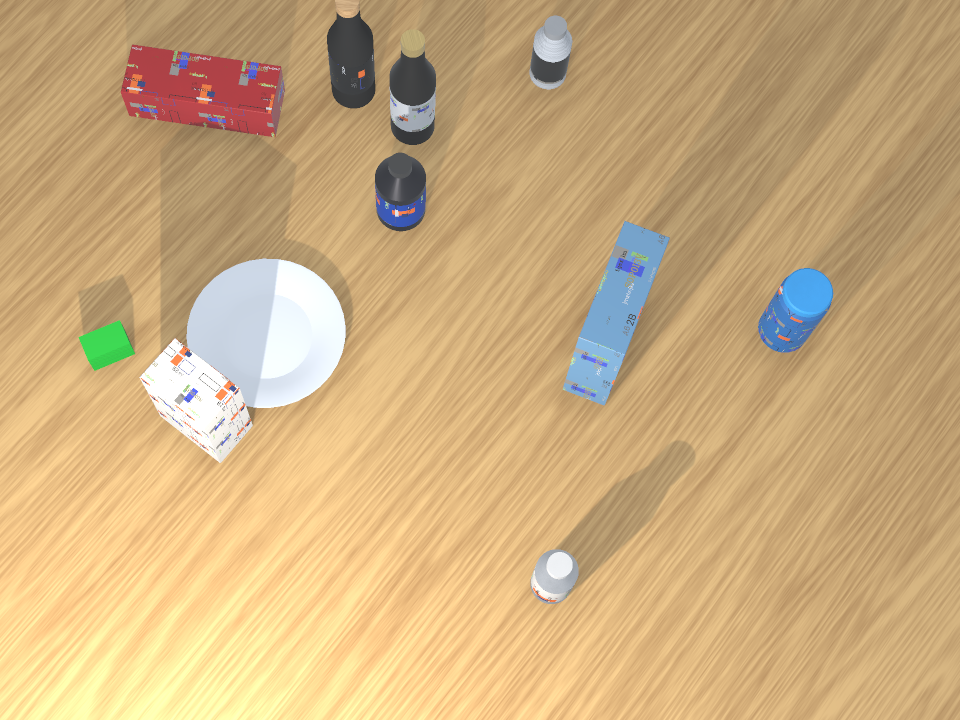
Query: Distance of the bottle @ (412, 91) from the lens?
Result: 2.01 m.
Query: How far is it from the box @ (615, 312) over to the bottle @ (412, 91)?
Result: 0.40 m.
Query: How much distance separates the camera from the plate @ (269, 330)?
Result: 2.05 m.
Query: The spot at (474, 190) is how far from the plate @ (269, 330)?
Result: 0.34 m.
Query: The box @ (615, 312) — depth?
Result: 1.86 m.
